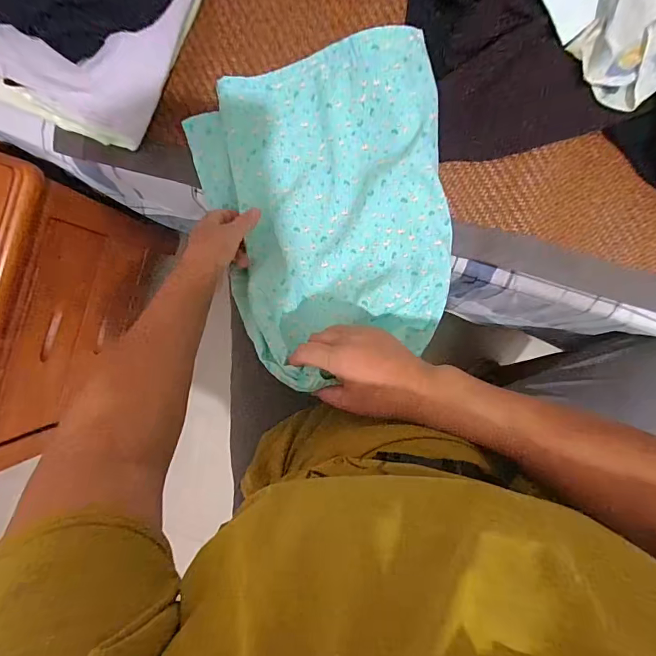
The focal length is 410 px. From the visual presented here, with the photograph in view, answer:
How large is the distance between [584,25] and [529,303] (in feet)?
1.027

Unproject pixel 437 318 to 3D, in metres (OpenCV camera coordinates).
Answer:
(0.135, -0.012, 0.507)

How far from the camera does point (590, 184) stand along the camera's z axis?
499 mm

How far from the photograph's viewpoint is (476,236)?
51.5 cm

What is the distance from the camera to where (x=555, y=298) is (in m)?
0.529

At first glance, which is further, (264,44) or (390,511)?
(264,44)

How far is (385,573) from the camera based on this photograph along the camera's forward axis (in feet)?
0.588

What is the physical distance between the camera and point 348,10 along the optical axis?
19.69 inches

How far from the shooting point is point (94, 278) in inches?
30.38

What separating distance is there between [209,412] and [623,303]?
54.3 centimetres

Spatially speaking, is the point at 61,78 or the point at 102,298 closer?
the point at 61,78

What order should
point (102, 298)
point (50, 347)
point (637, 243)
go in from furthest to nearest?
point (102, 298), point (50, 347), point (637, 243)

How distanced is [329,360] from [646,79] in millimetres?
462

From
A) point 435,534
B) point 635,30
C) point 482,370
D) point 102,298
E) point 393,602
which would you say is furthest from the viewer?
point 482,370

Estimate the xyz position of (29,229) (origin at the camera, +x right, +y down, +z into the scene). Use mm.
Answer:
(-417, -137, 572)

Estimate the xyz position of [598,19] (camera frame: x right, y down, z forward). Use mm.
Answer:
(279, -319, 423)

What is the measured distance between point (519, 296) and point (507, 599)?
0.442 m

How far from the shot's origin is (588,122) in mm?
486

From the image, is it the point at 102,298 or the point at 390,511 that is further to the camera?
the point at 102,298

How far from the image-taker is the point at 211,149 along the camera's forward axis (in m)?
0.506

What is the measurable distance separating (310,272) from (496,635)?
39.8 centimetres

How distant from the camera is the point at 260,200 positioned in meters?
0.507

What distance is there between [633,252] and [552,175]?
138 mm
